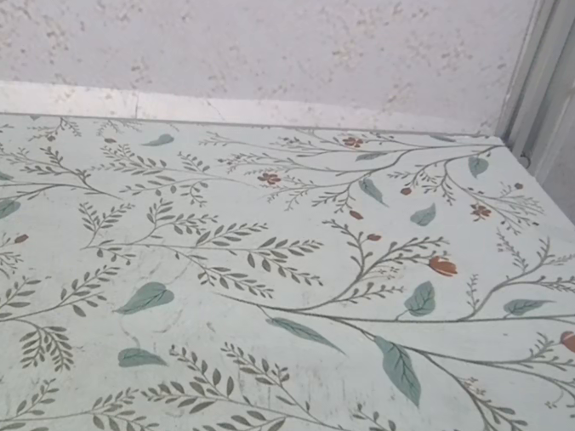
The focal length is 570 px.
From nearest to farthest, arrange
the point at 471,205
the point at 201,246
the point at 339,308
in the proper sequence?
the point at 339,308 < the point at 201,246 < the point at 471,205

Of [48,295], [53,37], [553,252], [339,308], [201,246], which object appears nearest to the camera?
[48,295]

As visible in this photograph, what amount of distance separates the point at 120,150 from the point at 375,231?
190 millimetres

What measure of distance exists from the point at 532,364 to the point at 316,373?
0.357 ft

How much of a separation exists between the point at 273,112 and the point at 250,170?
12.1 cm

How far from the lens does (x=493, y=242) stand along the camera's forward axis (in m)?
0.377

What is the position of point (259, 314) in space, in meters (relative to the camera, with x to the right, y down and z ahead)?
(-0.017, 0.048, 0.296)

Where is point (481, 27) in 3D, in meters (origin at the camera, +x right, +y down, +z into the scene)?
(0.158, -0.147, 0.516)

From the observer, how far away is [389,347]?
0.956 feet

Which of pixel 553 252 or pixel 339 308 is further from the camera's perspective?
pixel 553 252

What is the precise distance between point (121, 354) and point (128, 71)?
29.3cm

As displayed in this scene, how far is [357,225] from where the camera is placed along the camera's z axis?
374mm

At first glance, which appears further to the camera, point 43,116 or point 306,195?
point 43,116

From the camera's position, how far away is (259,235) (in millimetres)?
350

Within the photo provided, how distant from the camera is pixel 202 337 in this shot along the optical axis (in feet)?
0.907

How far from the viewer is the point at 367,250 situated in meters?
0.353

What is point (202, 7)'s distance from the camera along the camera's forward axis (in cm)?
47.0

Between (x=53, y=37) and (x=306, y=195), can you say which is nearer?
(x=306, y=195)

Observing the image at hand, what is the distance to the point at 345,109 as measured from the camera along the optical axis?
531 mm

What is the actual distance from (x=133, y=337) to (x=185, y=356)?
0.091 feet

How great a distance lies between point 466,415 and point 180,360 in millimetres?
130

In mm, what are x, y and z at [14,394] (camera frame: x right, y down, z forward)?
(-120, 73, 232)

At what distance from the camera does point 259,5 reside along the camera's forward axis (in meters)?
0.478
